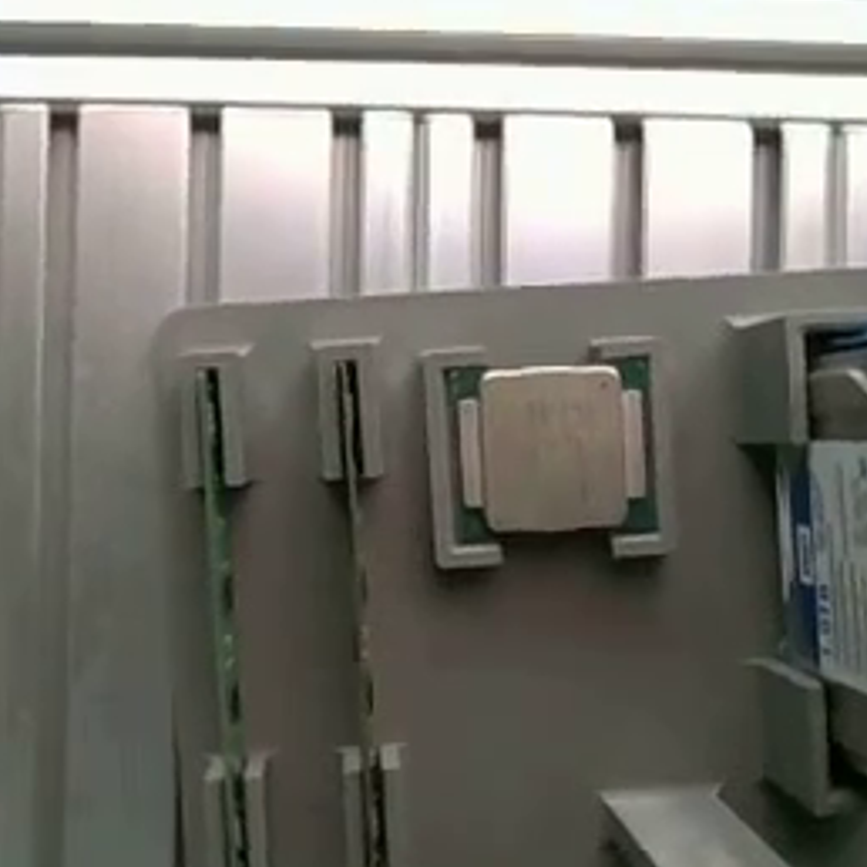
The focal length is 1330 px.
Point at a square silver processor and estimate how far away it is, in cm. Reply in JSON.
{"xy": [556, 438], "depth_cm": 35.0}
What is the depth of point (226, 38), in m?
0.376
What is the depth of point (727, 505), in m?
0.366
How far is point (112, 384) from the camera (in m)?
0.371
